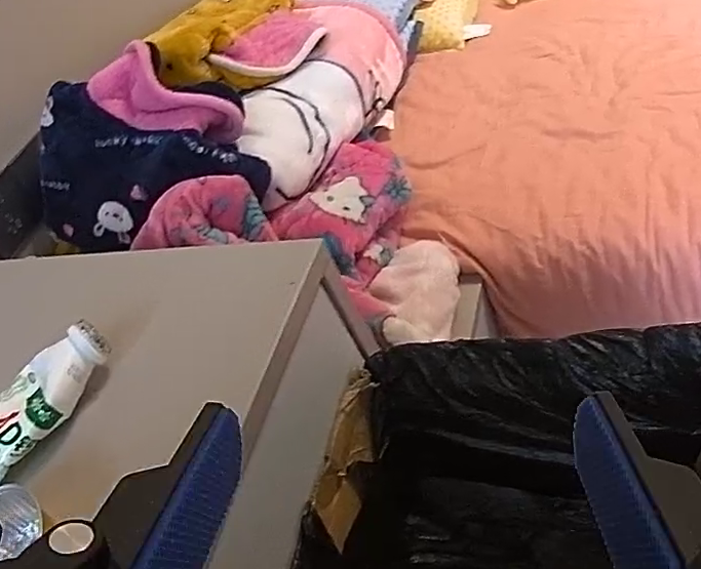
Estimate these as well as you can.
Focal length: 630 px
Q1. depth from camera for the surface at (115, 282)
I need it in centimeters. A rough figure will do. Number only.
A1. 48

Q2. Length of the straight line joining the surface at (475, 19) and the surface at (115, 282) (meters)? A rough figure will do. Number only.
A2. 1.03

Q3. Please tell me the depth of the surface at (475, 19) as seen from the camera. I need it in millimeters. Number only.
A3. 1220

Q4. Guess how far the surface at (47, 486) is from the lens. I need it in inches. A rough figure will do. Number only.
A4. 14

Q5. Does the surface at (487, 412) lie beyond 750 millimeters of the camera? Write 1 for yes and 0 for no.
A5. 0

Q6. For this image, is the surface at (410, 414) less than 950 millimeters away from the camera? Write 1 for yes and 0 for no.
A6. 1

